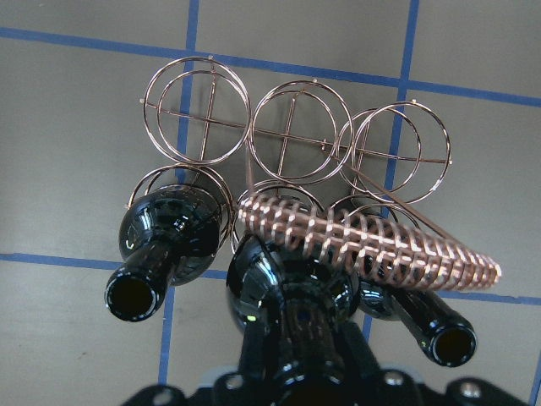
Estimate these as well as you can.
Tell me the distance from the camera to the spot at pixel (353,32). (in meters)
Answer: 0.426
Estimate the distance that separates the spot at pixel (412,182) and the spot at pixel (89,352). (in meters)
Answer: 0.426
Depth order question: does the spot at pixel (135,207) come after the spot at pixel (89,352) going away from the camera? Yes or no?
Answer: No
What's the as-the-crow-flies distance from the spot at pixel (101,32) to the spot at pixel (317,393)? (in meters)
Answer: 0.422
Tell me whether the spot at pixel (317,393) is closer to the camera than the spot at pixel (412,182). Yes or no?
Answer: Yes
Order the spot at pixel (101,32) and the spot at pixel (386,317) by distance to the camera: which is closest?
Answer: spot at pixel (386,317)
